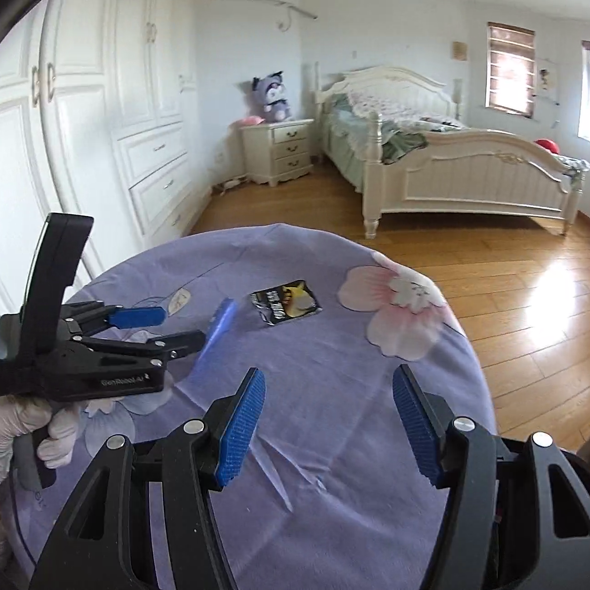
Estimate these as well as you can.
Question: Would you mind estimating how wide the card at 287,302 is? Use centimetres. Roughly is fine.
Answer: 6 centimetres.

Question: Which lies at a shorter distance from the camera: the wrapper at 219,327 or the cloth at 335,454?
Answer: The cloth.

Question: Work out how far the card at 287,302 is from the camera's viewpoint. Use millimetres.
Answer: 288 millimetres.

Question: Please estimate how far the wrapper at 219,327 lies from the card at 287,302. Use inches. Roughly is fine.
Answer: 3 inches.

